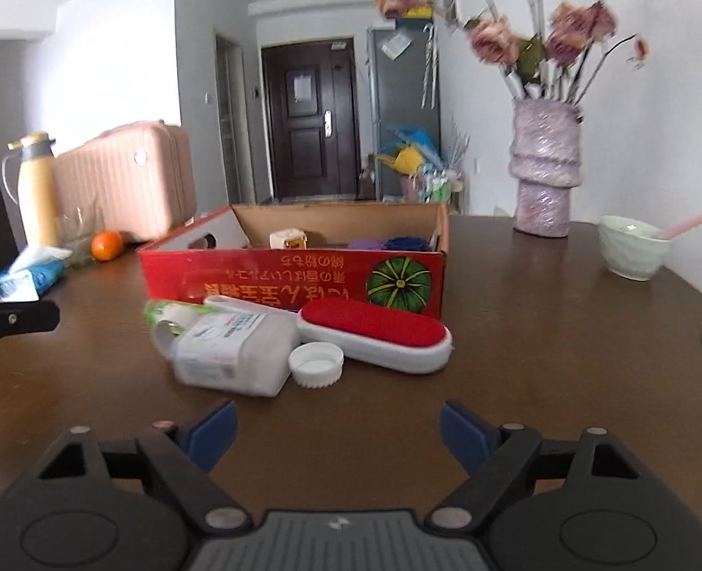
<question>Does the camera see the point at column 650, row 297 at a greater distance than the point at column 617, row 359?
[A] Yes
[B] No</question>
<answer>A</answer>
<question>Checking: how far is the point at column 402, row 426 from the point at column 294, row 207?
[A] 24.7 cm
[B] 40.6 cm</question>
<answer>B</answer>
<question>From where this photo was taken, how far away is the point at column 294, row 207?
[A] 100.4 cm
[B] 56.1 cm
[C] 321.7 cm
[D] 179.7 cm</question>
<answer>B</answer>
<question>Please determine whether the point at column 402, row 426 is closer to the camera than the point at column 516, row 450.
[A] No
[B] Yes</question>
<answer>A</answer>
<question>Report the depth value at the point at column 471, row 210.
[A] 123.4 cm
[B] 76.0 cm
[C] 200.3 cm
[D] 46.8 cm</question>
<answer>C</answer>
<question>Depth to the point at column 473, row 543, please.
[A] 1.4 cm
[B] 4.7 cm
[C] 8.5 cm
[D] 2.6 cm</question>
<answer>B</answer>
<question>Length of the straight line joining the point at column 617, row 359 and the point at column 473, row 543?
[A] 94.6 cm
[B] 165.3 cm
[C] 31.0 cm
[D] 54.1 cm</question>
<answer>C</answer>
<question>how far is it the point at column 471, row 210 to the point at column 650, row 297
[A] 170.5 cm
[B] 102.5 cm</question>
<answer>A</answer>
